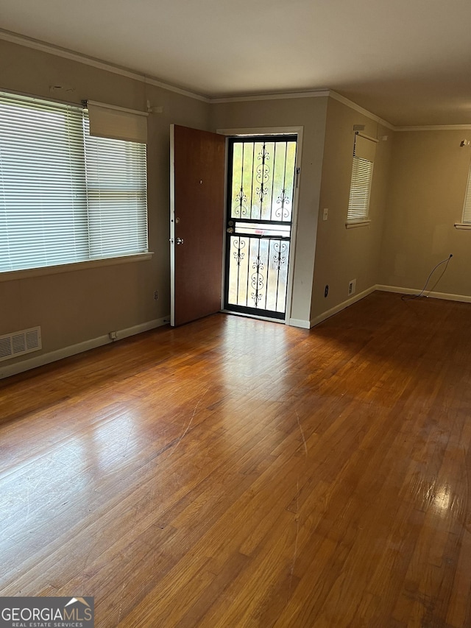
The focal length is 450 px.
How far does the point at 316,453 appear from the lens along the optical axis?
262 cm

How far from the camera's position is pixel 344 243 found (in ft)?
18.6

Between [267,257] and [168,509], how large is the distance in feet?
11.7

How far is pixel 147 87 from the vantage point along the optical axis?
4.25 metres

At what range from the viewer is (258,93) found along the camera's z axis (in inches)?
187

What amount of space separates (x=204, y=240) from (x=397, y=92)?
245cm

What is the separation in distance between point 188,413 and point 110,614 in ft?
4.94

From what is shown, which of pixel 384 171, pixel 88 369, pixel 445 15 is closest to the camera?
pixel 445 15

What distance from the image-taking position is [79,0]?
2.49 meters

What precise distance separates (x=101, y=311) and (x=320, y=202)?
2497mm

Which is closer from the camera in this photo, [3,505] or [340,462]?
[3,505]

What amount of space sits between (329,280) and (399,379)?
191 centimetres

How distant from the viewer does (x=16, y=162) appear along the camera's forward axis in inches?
129

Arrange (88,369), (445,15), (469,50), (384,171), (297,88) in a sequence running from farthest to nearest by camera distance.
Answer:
(384,171), (297,88), (88,369), (469,50), (445,15)

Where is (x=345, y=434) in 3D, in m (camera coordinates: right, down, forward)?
(0.70, 0.76, 2.86)

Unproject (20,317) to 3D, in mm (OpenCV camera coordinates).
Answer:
(-1660, 28, 3486)

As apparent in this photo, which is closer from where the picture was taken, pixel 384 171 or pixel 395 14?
pixel 395 14

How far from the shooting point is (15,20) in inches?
112

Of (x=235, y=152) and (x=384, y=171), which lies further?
(x=384, y=171)

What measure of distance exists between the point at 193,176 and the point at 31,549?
3.75 metres

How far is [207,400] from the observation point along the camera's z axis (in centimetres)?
324

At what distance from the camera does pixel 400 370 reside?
3.96 m

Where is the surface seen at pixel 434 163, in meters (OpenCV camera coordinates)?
(2.93, -2.22, 6.65)
